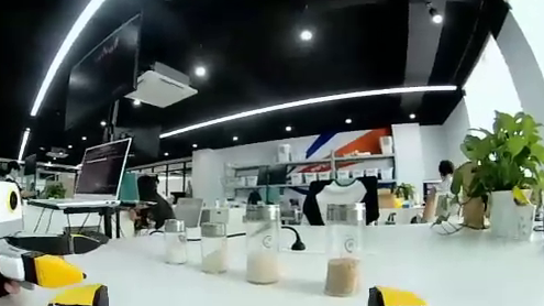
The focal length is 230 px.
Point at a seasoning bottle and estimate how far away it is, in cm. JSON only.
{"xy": [261, 218], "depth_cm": 33.1}
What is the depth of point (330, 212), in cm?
27.9
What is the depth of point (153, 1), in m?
1.876
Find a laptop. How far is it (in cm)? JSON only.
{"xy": [98, 188], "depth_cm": 78.1}
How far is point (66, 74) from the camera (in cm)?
277.2
